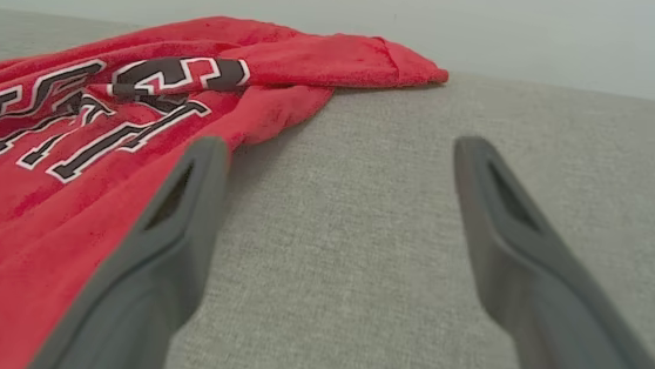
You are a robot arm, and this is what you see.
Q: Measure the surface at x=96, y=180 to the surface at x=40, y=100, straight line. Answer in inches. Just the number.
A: 3
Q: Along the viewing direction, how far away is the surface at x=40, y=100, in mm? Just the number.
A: 309
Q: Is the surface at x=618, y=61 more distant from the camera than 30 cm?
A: Yep
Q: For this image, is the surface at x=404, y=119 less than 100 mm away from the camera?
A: Nope
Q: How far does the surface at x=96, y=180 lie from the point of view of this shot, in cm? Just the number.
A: 27
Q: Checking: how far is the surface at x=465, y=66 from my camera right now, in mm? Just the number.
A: 599
